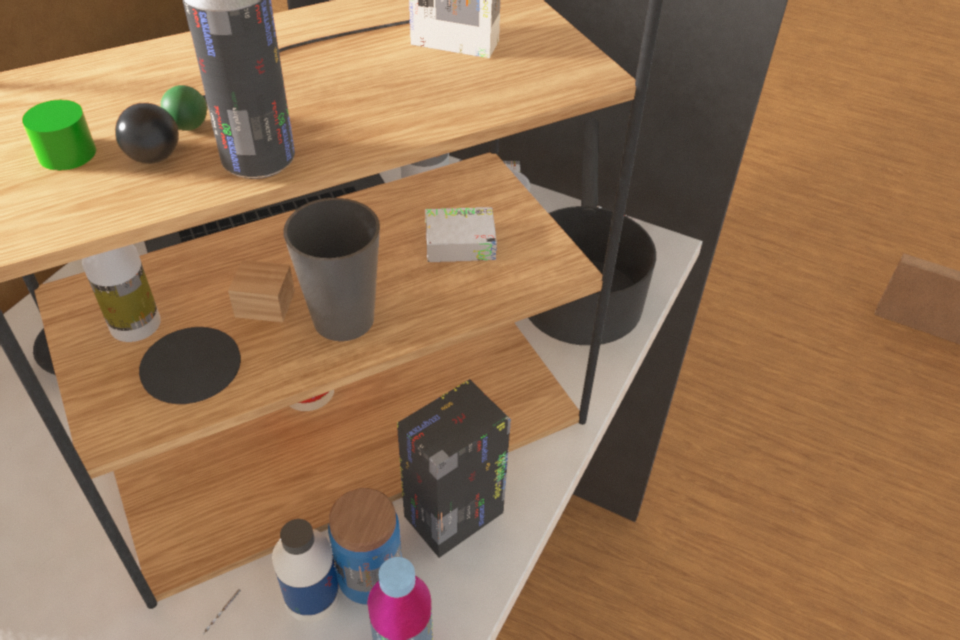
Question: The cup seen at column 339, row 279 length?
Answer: approximately 12.9 cm

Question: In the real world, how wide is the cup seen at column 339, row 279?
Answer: approximately 6.9 cm

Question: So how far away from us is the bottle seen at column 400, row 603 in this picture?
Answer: approximately 74.2 cm

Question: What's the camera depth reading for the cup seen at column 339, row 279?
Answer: approximately 75.3 cm

